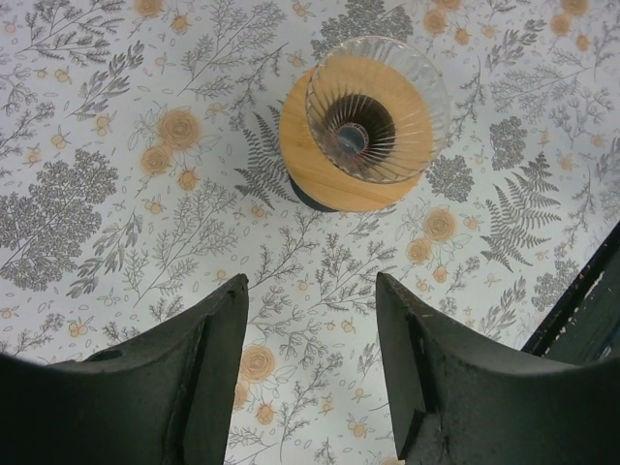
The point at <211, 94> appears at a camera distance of 41.6 centimetres.
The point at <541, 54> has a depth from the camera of 48.6 centimetres.
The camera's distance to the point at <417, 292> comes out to 44.1 centimetres.
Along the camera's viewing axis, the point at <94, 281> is 38.7 centimetres out.
